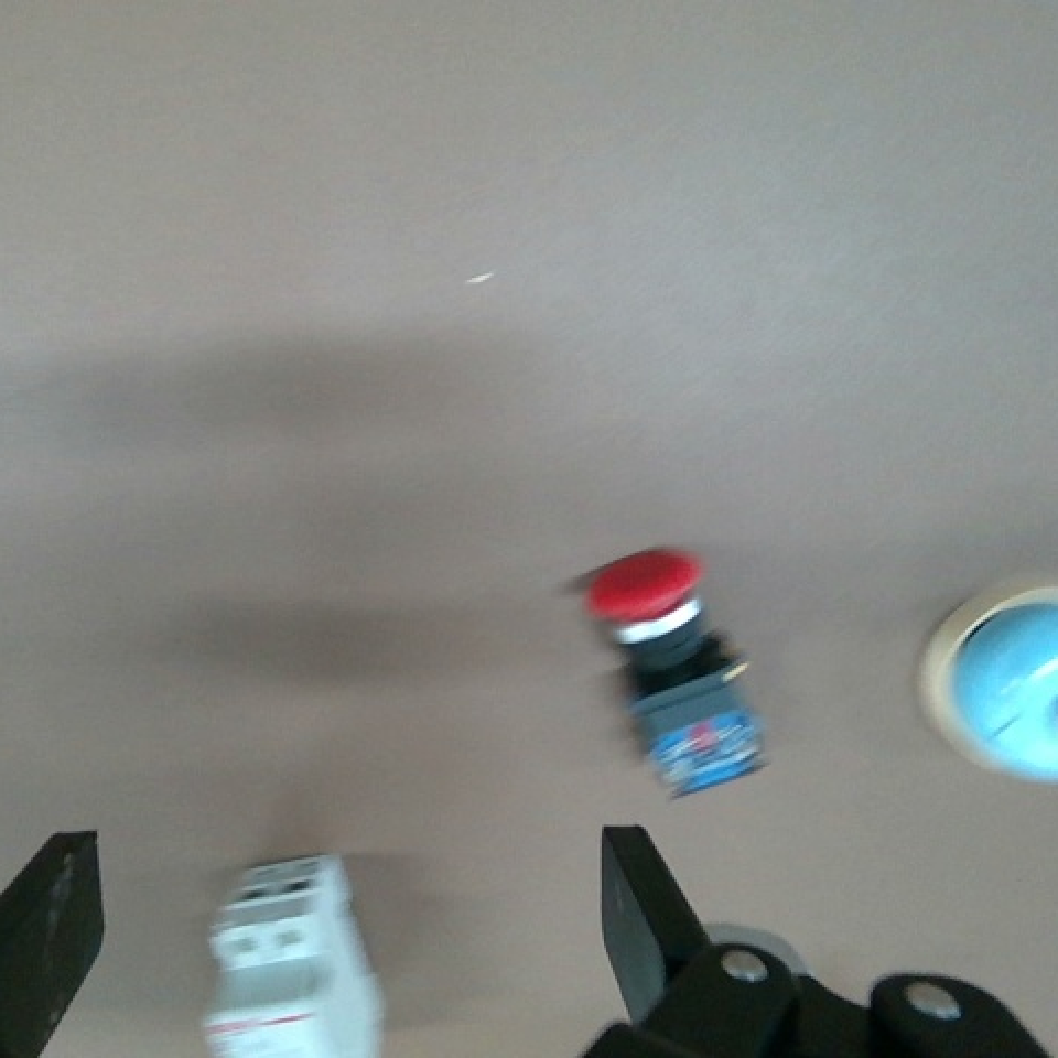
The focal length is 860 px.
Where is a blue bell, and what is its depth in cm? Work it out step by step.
Location: (1023, 686)
Endpoints: (1010, 583), (1010, 774)
Apparent size = 774 − 583 = 191 px
Real size ≈ 6.5 cm
Distance from the camera = focal length × real size ÷ apparent size = 860 × 6.5 ÷ 191 = 29.3 cm
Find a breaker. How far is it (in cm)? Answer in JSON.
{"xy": [287, 955], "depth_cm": 30.1}
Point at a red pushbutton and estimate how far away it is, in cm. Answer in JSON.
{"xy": [677, 664], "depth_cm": 28.4}
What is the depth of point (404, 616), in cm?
31.7
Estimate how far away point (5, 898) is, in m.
0.123
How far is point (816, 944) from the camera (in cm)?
32.8
